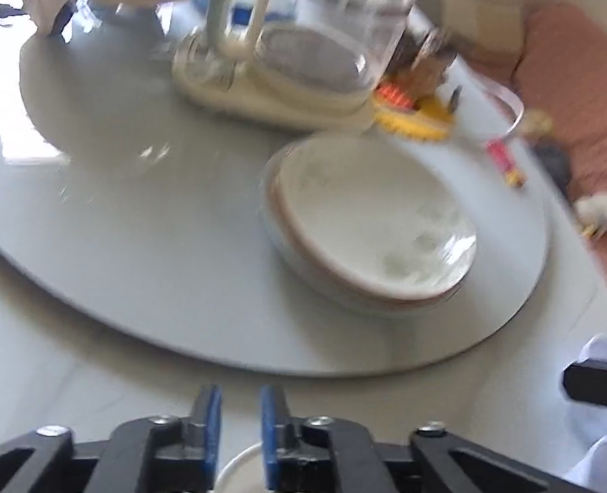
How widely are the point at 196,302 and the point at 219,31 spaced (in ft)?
0.899

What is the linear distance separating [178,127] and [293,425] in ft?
1.426

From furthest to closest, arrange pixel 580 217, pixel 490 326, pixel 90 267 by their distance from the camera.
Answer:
pixel 580 217
pixel 490 326
pixel 90 267

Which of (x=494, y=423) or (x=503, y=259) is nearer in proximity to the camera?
(x=494, y=423)

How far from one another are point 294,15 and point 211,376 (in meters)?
0.345

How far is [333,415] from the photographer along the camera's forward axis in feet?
1.226

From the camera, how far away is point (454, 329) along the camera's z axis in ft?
1.458

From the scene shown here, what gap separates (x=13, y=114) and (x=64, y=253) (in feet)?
0.620

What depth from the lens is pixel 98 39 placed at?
565 millimetres

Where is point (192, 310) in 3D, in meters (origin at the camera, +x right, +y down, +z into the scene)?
(-0.083, 0.048, 0.373)

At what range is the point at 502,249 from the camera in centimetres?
54.4

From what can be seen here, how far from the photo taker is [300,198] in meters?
0.438

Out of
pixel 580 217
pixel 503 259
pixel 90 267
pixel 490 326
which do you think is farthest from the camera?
pixel 580 217

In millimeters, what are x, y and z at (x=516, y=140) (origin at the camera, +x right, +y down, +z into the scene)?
(331, -167, 734)

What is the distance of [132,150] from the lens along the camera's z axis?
18.06 inches

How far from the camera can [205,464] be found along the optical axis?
0.096 metres

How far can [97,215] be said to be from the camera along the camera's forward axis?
400 mm

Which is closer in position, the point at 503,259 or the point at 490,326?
the point at 490,326

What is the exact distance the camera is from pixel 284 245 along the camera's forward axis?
397 millimetres

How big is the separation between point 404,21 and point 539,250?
30.4cm

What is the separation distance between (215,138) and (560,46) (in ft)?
5.908

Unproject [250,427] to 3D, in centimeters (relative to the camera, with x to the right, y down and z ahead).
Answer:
(-3.6, 12.8, 34.6)

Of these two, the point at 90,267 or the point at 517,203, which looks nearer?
the point at 90,267
